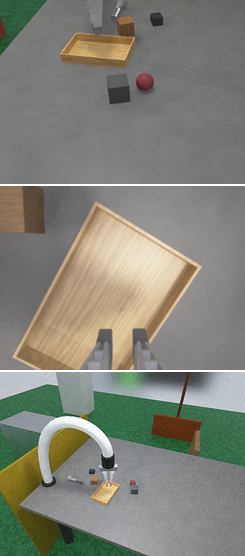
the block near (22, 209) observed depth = 151 millimeters
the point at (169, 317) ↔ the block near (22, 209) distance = 170 millimeters
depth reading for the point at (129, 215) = 191 millimeters
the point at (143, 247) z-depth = 194 millimeters
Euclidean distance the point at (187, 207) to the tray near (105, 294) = 118 millimeters
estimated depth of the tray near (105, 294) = 204 millimeters
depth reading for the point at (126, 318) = 209 millimeters
